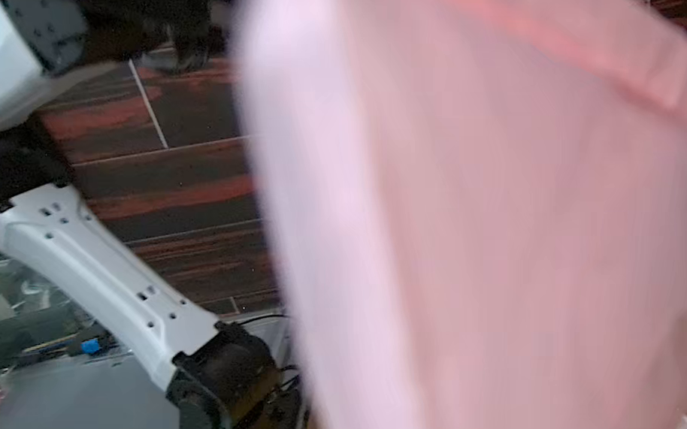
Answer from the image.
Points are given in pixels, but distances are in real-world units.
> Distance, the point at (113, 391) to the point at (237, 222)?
26.7cm.
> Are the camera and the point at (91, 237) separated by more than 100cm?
No.
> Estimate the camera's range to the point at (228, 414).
50.4cm.
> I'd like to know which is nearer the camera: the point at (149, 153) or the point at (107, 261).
The point at (107, 261).
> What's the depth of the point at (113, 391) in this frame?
78.7cm.
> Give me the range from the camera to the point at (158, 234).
85.4cm.
